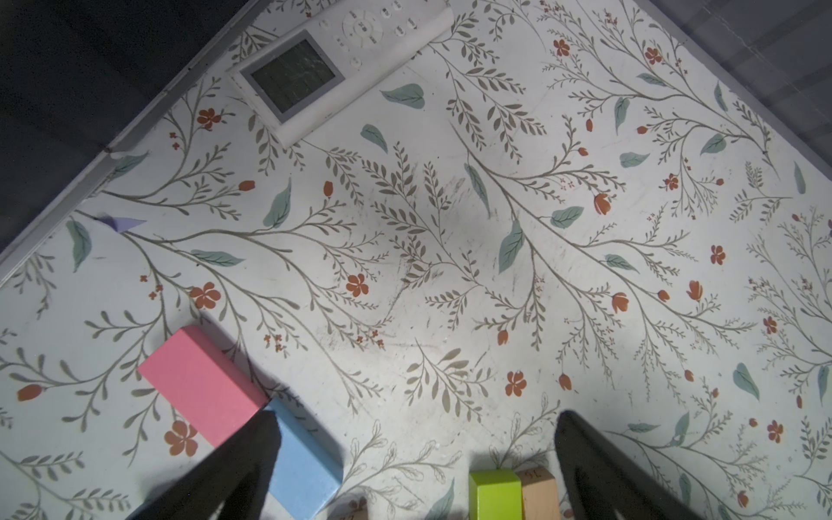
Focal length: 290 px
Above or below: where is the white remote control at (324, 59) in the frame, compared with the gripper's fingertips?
The white remote control at (324, 59) appears above the gripper's fingertips in the frame.
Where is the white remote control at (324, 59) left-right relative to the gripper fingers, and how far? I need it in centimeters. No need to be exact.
Relative to the jaws, the side-to-side position of the white remote control at (324, 59) is 6 centimeters left.
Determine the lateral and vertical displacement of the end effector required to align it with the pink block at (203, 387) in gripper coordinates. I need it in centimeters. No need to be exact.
In the gripper's frame, pointing the fingers straight at the pink block at (203, 387) calls for a shift of 12 centimeters left and 4 centimeters down.
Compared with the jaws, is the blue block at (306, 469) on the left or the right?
Relative to the end effector, the blue block at (306, 469) falls on the left.
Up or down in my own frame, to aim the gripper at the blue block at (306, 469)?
In the tool frame, the vertical direction toward the blue block at (306, 469) is down.
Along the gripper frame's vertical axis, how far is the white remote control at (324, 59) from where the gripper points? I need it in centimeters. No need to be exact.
In the tool frame, the vertical correction needed to align with the white remote control at (324, 59) is 11 centimeters up.
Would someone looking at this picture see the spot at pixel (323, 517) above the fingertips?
No.
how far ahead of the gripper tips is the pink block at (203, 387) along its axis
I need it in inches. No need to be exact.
Moving straight along its axis, the tool tip reaches the level of the pink block at (203, 387) after 2 inches.
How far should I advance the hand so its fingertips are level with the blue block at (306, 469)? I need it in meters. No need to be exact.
The axial distance from the jaws to the blue block at (306, 469) is 0.03 meters.
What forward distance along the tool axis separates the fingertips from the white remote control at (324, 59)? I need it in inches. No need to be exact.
Ignoring sideways offset, the white remote control at (324, 59) is ahead of the fingertips along the gripper's axis by 6 inches.
